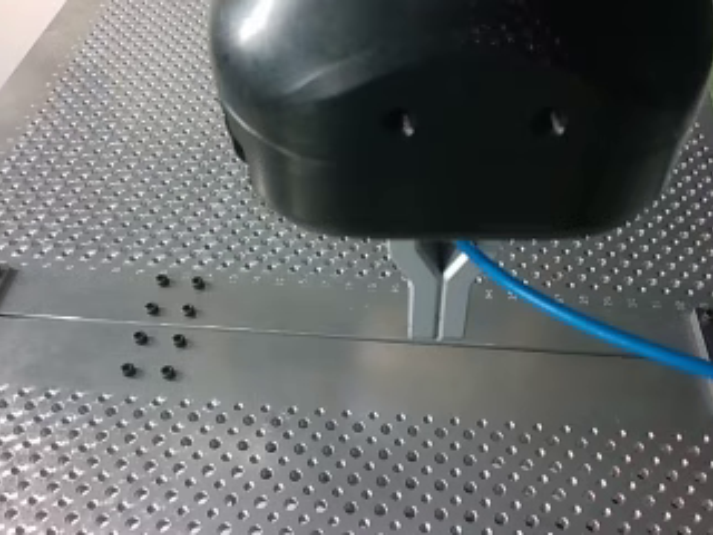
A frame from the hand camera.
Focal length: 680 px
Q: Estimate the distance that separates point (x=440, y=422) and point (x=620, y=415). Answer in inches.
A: Roughly 5.3 inches in a straight line.
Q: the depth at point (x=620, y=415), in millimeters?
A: Approximately 489 millimeters.
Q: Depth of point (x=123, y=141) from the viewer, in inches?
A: Somewhere near 28.1 inches.
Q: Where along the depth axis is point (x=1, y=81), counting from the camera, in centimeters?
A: Approximately 78.9 centimeters.
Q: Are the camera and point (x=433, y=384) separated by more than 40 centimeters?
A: yep
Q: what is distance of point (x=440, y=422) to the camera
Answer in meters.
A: I'd estimate 0.488 meters.
